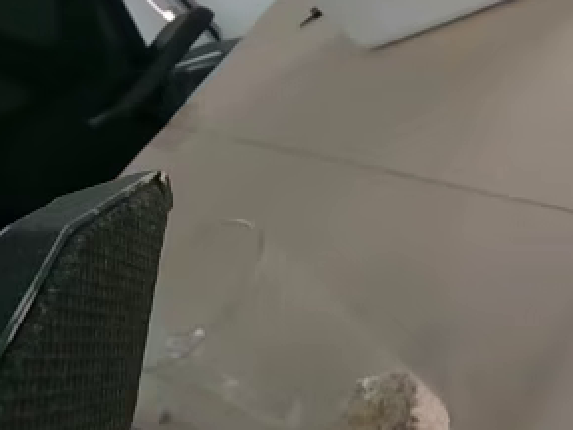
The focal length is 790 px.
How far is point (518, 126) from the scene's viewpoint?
0.409m

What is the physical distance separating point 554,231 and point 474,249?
4.2cm

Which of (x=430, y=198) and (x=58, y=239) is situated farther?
(x=430, y=198)

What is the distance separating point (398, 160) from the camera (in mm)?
467

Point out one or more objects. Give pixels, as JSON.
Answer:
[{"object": "glass mug", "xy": [263, 335]}]

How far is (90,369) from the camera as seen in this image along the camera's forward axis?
77mm

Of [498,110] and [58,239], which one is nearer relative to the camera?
[58,239]

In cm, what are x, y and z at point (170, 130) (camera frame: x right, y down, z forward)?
(-11.3, -8.4, 78.6)

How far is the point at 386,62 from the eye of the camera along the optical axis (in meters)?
0.564

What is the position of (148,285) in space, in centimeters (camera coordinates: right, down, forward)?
(-1.6, 0.8, 9.6)

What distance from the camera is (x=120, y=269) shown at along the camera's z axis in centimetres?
8.6

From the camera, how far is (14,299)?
2.70 inches

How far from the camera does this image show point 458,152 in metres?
0.431

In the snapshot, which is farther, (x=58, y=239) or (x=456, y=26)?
(x=456, y=26)

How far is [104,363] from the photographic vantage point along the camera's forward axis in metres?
0.080

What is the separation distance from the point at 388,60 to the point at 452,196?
0.612 feet

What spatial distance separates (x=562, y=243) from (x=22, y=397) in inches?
11.88
